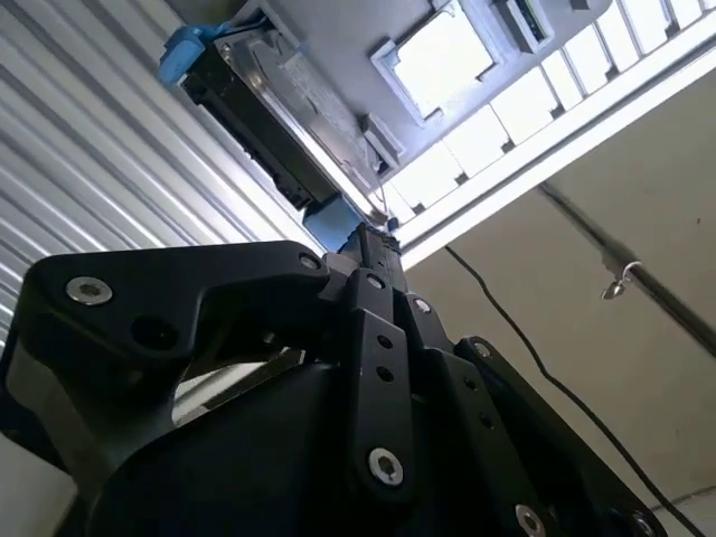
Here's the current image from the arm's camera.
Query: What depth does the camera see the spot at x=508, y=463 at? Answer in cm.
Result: 7 cm
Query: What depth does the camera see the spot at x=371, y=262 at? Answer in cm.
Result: 13 cm
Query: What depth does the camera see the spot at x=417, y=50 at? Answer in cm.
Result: 27 cm
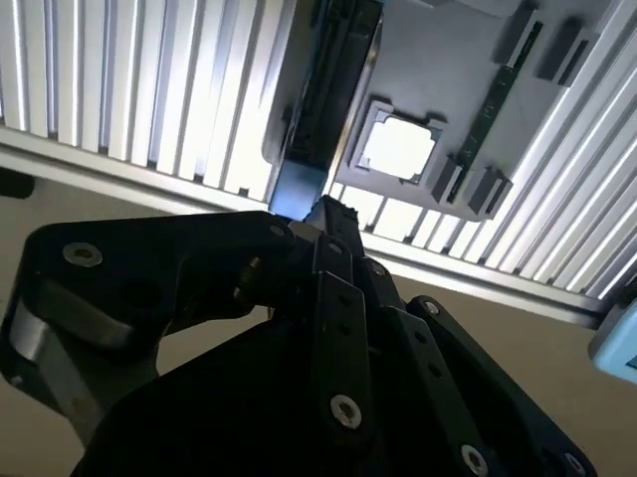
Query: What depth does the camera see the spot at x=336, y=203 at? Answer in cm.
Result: 17 cm
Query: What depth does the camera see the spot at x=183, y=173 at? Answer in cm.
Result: 34 cm
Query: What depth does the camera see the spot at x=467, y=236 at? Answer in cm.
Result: 37 cm
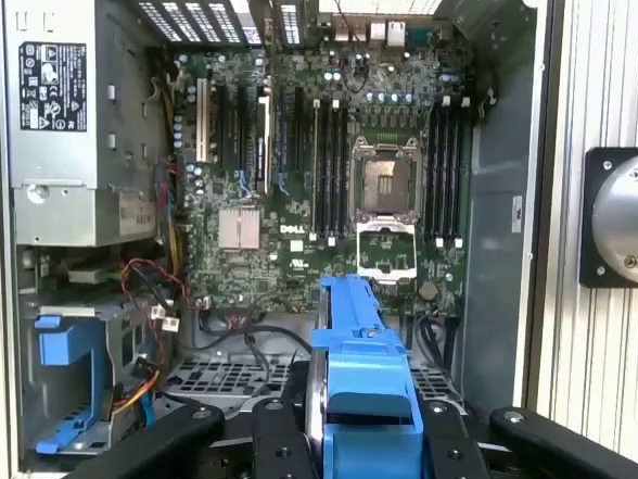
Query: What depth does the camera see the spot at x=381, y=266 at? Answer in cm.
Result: 47 cm
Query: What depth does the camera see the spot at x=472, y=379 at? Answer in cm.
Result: 44 cm
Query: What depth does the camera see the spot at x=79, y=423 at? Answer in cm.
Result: 38 cm
